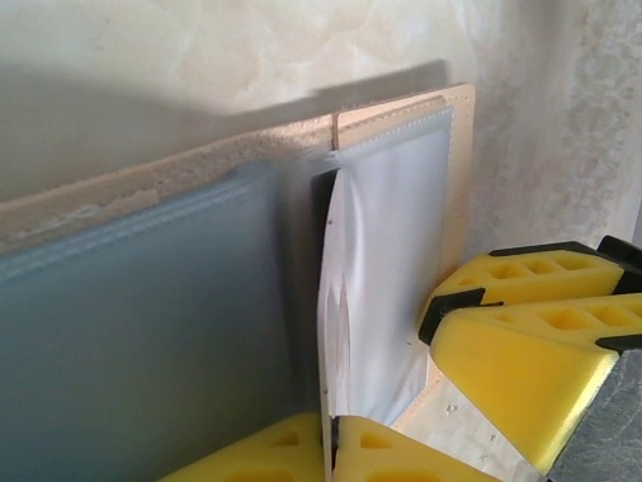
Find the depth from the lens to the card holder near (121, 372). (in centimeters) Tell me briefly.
About 7.5 cm from the camera.
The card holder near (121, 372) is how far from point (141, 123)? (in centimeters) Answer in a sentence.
It comes to 3.7 cm.
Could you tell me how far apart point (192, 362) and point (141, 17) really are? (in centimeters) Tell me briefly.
approx 5.4 cm
